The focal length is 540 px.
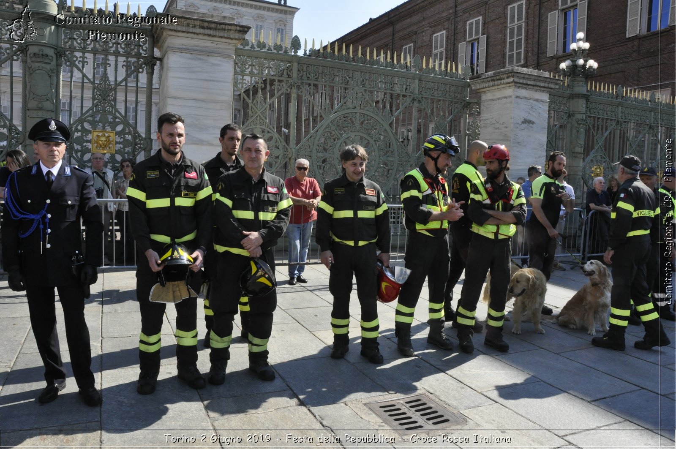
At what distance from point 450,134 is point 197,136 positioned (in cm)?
609

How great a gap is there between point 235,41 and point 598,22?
1945 centimetres

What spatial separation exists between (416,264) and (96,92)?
6759 mm

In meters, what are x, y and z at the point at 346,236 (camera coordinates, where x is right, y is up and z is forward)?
(0.08, -0.12, 5.07)

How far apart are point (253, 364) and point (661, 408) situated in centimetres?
334

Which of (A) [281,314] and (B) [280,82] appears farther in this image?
(B) [280,82]

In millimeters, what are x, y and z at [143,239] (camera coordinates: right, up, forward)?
(-1489, -113, 4117)

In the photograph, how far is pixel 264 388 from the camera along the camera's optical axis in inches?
173

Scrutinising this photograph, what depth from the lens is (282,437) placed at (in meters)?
3.60

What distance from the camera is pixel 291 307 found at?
693 centimetres

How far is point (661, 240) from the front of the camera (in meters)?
6.45

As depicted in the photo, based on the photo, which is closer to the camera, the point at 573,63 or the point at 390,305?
the point at 390,305

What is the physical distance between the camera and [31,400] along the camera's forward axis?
397 cm

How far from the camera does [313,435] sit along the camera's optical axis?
3.66 meters

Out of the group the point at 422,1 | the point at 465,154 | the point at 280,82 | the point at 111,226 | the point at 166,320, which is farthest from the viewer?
the point at 422,1

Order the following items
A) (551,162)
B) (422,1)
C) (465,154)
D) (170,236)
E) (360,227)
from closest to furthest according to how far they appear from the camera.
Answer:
(170,236), (360,227), (551,162), (465,154), (422,1)

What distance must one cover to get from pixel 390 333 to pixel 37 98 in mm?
6920

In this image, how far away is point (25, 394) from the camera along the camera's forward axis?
407 cm

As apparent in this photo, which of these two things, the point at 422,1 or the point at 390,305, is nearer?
the point at 390,305

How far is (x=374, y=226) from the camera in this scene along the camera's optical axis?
5.18 m

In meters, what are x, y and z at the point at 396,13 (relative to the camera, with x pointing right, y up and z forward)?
(3.34, 12.11, 30.84)

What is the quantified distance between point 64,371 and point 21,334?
1.71 m

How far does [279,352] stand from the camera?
5.25m
